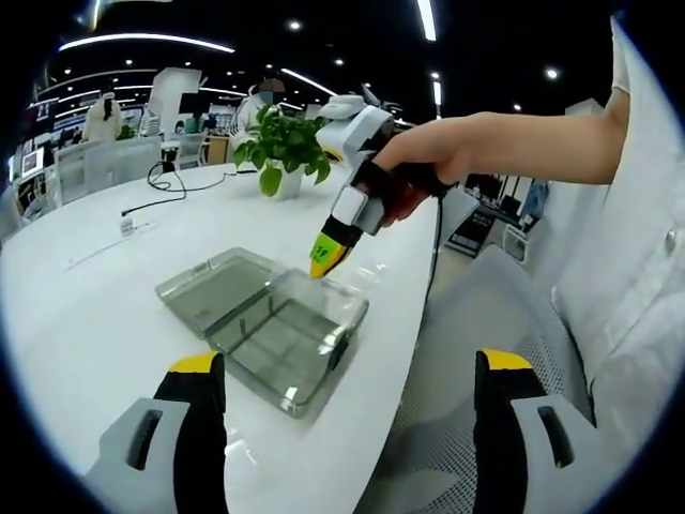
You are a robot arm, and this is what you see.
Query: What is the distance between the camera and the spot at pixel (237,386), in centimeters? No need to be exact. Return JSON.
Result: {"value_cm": 18}
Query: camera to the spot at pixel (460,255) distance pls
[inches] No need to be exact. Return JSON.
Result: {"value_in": 106}
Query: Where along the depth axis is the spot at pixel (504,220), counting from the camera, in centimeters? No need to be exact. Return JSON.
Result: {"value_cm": 230}
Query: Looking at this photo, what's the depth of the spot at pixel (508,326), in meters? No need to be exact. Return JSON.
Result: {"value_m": 0.20}
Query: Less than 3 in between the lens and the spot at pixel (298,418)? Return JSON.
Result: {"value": false}
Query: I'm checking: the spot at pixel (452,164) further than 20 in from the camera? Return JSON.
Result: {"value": false}
